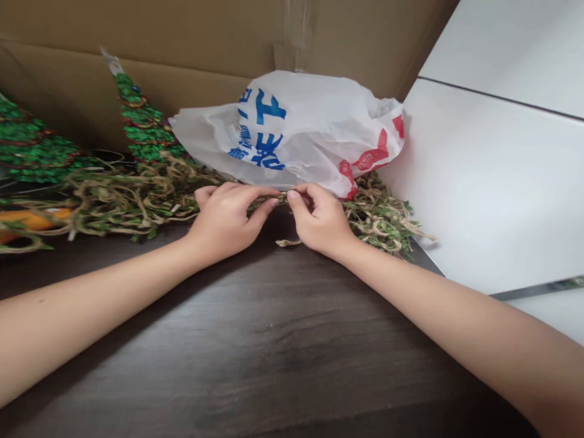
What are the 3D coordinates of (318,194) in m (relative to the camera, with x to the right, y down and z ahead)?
(0.033, -0.039, 0.235)

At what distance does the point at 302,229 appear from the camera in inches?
9.15

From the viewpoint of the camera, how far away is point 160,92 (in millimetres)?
445

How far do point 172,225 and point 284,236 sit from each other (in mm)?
161

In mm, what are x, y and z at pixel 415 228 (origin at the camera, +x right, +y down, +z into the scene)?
(168, 16, 242)

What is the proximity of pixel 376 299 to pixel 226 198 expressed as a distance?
0.755 ft

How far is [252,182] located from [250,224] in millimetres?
108

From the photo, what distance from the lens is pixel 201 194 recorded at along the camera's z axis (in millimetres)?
254

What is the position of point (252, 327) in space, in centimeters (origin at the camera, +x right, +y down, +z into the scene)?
(-3.8, 14.2, 19.8)

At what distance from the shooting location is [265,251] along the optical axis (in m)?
0.27

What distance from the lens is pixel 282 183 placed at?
314 millimetres

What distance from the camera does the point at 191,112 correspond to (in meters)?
0.24

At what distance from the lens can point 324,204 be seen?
0.23 metres

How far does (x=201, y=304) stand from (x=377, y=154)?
31.7 centimetres

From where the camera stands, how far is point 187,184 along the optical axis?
323 mm

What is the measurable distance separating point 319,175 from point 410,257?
0.704 feet

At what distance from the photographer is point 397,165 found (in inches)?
12.41
